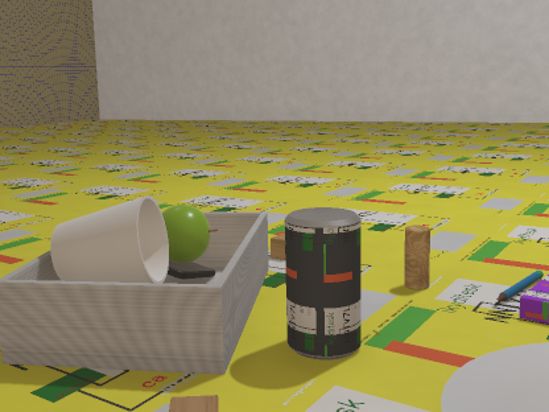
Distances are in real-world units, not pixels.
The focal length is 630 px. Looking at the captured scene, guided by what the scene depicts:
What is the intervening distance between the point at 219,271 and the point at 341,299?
290 millimetres

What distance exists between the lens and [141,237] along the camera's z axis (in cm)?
65.8

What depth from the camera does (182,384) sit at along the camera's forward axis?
0.51 metres

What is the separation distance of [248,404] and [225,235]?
13.86 inches

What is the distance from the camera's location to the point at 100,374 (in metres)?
0.53

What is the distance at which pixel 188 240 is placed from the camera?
0.69 metres

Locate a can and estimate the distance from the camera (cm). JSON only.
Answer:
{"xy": [323, 281], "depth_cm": 53.6}

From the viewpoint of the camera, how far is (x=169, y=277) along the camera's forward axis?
779 mm

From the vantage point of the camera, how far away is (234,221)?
80.4 cm

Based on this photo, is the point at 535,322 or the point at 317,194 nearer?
the point at 535,322

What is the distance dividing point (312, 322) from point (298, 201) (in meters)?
0.74

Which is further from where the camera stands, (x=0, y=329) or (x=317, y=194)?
(x=317, y=194)

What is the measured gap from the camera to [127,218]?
584mm

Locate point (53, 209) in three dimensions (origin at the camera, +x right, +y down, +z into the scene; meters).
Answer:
(-0.444, 0.007, 1.248)

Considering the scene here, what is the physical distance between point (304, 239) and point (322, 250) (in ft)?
0.06

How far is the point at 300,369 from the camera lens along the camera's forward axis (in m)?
0.54

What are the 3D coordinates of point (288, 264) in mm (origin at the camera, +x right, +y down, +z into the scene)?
(12, 51, 555)

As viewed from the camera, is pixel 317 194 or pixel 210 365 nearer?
pixel 210 365

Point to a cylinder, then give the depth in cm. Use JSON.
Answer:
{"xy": [417, 258], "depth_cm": 72.3}
